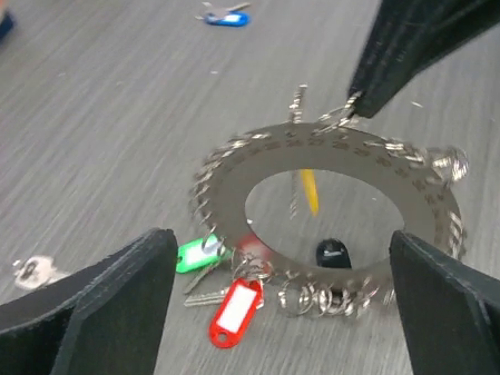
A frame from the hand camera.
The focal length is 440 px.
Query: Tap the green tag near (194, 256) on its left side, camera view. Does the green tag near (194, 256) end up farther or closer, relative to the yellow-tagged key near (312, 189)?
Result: closer
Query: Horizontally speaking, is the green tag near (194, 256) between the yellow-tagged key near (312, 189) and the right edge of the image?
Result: no
